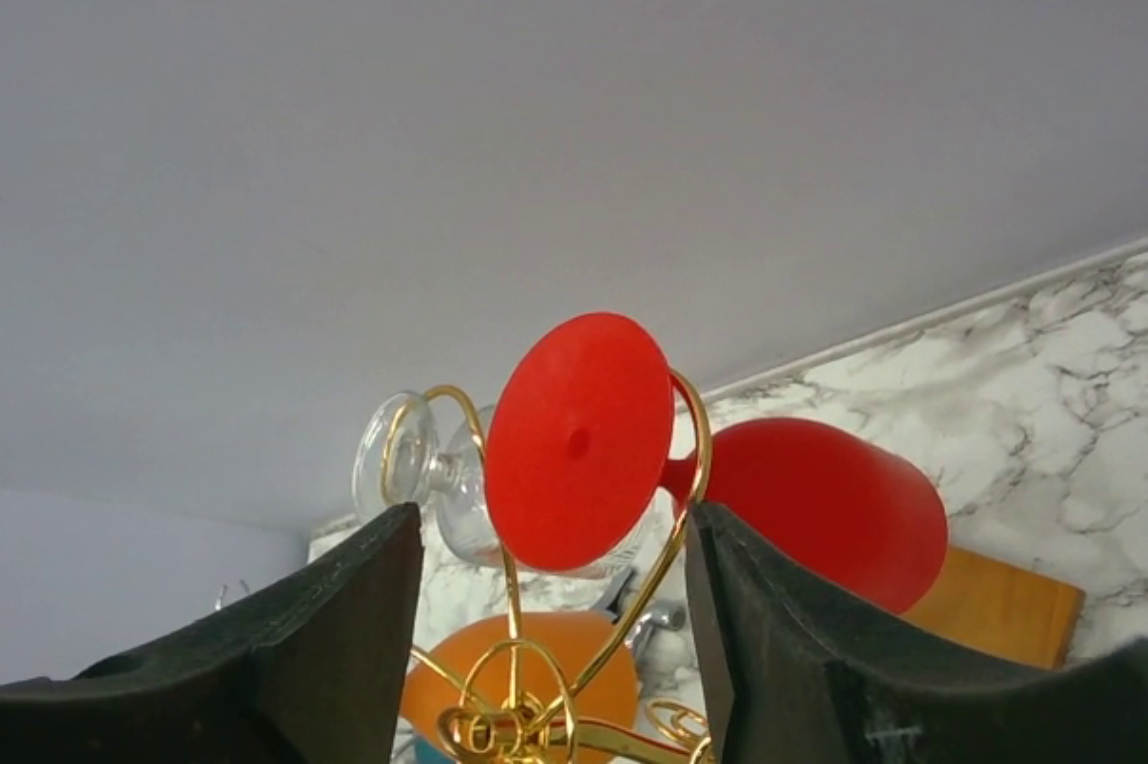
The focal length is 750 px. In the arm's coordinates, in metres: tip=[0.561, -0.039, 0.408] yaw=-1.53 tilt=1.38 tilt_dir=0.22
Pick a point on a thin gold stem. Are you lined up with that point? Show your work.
Thin gold stem: at (687, 390)
Going straight down, the gripper lands at: (1053, 669)
Error right in the image: about 0.005 m, after correcting for the viewing angle (in raw pixels, the point is left of the landing spot)
Error up in the image: about 0.042 m
Image right, in the arm's axes = (cos(yaw), sin(yaw)) = (cos(-1.53), sin(-1.53)) = (0.041, -0.999)
Image up, in the arm's axes = (-sin(yaw), cos(yaw)) = (0.999, 0.041)
Move = error right * image right + error up * image up = 0.005 * (0.041, -0.999) + 0.042 * (0.999, 0.041) = (0.042, -0.003) m
Goal = tip + move = (0.561, -0.039) + (0.042, -0.003) = (0.603, -0.042) m
Distance to move = sqrt(0.042^2 + (-0.003)^2) = 0.042 m
Lined up (within 0.02 m)? 0.042 >= 0.02, so no
